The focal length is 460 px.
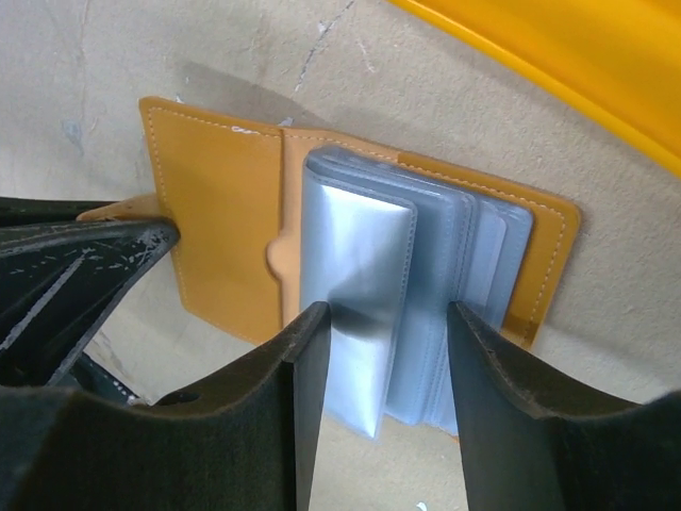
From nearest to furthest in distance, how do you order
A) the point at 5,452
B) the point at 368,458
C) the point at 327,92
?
the point at 5,452, the point at 327,92, the point at 368,458

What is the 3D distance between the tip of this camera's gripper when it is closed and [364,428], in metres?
0.05

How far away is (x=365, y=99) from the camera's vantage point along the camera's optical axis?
0.15m

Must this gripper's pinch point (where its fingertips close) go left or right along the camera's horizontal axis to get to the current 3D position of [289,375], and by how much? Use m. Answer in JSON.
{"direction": "left", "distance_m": 0.025}

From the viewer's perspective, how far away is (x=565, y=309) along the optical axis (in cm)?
13.8

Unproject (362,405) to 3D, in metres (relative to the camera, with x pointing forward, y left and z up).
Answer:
(0.165, -0.008, -0.054)

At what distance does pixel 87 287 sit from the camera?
18.2 cm

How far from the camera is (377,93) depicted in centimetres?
14.6

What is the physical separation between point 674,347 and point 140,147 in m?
0.23

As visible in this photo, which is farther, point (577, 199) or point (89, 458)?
point (577, 199)

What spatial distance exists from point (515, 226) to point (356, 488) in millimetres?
175

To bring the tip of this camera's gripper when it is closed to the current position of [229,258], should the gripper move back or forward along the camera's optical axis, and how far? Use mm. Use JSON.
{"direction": "forward", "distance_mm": 46}

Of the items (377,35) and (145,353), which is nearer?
(377,35)

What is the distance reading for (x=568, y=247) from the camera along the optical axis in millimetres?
129

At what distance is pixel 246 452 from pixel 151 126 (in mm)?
152

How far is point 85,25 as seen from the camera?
0.689 feet

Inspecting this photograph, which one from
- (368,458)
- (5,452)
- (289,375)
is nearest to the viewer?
(5,452)

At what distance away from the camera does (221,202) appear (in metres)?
0.18

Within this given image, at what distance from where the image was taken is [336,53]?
5.86 inches

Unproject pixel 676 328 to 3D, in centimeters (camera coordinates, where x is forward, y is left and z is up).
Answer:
(12.2, -9.6, -2.1)

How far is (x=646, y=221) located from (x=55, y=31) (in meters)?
0.25

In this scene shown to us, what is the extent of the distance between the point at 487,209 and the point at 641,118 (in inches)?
2.12

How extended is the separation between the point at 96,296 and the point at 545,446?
0.18m

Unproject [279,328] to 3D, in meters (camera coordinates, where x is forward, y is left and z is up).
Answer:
(0.202, 0.026, -0.031)

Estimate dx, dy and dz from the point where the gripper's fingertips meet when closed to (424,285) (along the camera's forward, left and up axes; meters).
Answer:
(-0.006, -0.011, 0.008)

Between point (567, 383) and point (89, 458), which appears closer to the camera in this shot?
point (89, 458)

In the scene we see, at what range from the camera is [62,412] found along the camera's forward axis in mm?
36
